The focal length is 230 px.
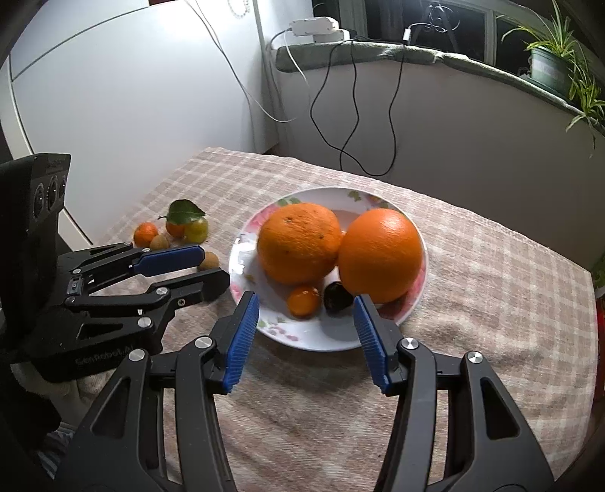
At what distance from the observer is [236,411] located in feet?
0.458

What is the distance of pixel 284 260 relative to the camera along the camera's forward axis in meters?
0.174

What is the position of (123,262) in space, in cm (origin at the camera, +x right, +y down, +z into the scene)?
(-13.4, 1.7, 13.4)

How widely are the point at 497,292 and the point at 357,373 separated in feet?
0.548

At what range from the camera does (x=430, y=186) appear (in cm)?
53.8

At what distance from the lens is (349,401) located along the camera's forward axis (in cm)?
13.9

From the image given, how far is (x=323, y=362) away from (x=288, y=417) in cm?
5.2

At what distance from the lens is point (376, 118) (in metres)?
0.488

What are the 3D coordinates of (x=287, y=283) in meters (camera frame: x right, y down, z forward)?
(-0.013, 0.036, 0.187)

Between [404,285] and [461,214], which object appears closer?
[404,285]

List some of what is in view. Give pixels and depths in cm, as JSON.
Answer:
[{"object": "small orange fruit", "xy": [303, 300], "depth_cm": 17.8}, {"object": "floral plate", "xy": [298, 333], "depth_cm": 16.0}, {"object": "checked cloth", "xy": [491, 303], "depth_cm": 16.9}, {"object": "dark fruit", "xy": [337, 297], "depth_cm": 17.7}]

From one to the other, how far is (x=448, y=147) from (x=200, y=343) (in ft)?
1.905

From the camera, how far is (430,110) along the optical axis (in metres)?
0.405

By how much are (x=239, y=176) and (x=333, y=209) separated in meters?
0.191

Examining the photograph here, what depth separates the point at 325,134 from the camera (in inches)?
23.37

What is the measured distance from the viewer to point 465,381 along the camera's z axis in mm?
53

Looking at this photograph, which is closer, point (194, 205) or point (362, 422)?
point (362, 422)

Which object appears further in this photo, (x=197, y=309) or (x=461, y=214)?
(x=461, y=214)
